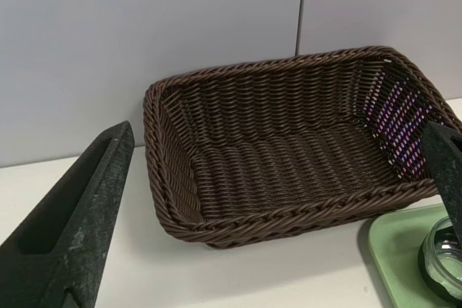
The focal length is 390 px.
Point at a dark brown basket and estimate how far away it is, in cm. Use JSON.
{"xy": [284, 156], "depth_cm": 46.7}
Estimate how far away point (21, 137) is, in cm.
44.7
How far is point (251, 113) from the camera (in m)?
0.460
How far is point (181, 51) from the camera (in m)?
0.407
